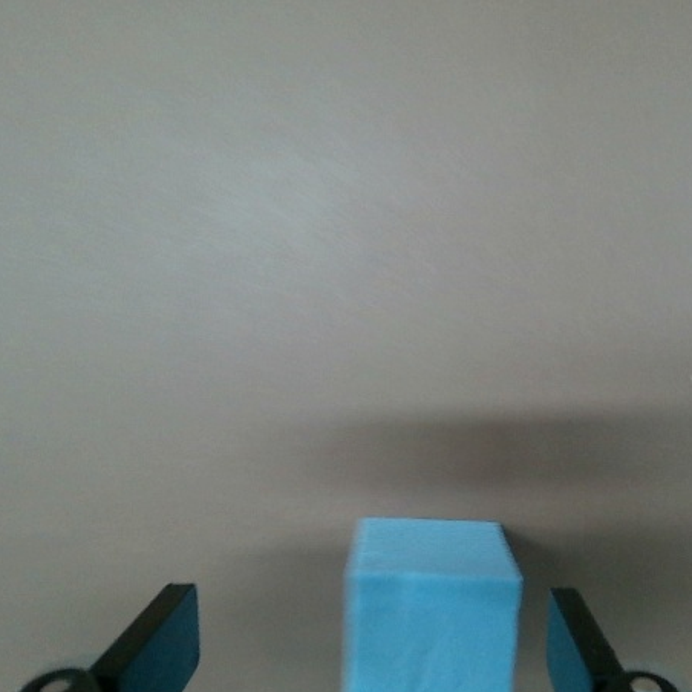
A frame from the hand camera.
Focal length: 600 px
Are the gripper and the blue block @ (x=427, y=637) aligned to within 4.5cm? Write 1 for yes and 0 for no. 1
